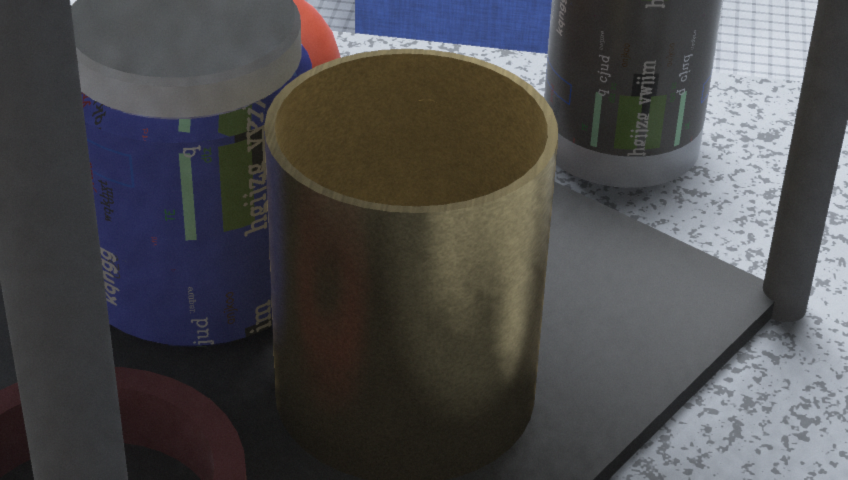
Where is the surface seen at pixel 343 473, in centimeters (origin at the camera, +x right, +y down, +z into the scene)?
(-2.5, 7.3, 51.5)

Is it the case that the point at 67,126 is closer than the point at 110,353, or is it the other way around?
the point at 67,126

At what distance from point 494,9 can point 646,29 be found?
120.1 centimetres

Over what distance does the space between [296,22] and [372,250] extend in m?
0.100

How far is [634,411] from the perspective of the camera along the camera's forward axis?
1.774ft

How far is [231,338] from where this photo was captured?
0.554m

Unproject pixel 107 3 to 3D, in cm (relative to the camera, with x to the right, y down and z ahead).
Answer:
(-10.1, -7.5, 52.7)

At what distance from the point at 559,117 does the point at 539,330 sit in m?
0.155

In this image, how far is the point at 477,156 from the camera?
0.529 m

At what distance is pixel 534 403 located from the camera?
1.780ft

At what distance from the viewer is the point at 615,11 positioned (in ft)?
1.991

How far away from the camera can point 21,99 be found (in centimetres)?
24.5

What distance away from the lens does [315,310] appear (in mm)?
482

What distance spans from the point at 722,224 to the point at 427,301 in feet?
0.669

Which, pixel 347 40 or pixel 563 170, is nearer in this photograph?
pixel 563 170

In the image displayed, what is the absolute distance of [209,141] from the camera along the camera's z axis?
0.504m

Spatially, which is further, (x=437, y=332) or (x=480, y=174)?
(x=480, y=174)
